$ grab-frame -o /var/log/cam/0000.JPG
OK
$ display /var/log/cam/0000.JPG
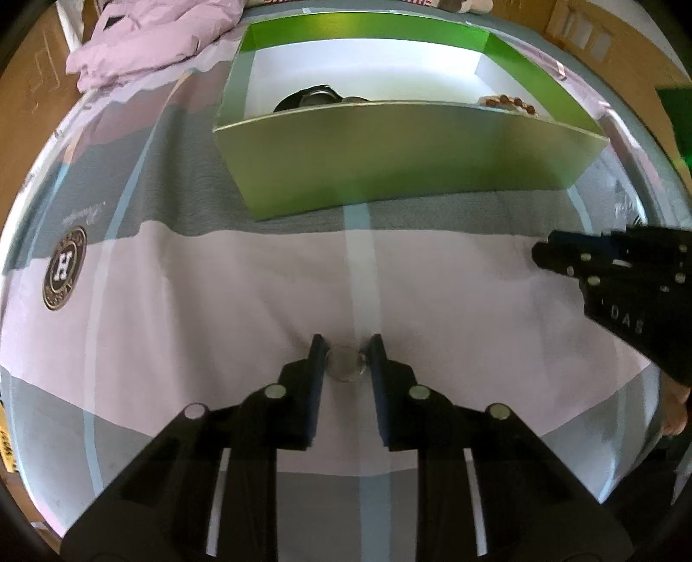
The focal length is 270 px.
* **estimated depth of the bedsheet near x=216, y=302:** 0.134 metres
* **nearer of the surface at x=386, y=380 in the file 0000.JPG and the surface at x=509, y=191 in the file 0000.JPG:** the surface at x=386, y=380 in the file 0000.JPG
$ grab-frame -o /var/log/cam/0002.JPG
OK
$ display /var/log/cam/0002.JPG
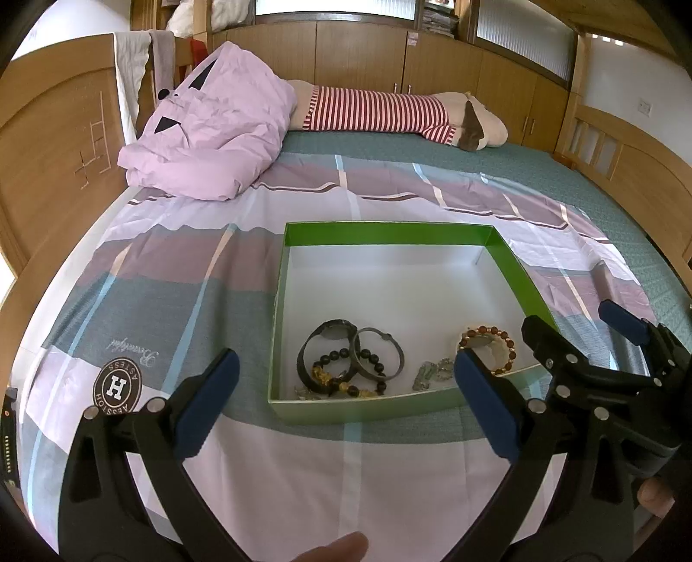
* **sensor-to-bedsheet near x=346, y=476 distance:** 0.180 metres
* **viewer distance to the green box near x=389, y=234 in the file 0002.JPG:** 0.322 metres
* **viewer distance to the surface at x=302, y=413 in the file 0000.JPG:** 0.073 metres
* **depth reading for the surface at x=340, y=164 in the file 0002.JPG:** 0.599 metres
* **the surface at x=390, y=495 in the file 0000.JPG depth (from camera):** 0.098 metres
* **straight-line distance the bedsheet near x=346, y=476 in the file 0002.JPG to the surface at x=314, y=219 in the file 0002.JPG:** 0.371 metres
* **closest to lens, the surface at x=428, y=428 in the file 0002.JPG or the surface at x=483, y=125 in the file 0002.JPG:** the surface at x=428, y=428 in the file 0002.JPG
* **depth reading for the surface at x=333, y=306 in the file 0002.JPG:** 0.309 metres
